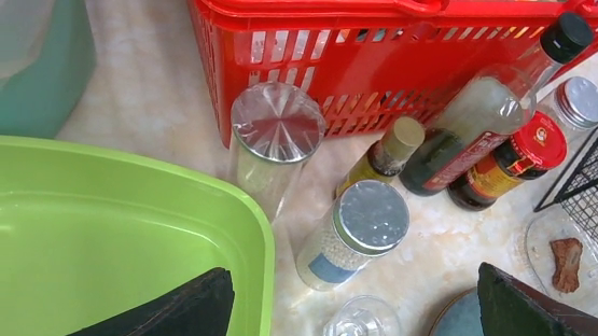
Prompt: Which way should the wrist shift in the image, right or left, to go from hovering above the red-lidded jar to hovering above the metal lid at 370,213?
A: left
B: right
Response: A

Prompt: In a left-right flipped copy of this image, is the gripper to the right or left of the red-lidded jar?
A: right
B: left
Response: A

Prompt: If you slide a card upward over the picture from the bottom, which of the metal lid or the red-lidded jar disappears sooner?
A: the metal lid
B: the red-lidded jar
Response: A

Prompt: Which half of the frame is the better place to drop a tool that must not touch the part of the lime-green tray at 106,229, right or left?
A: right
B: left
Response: A

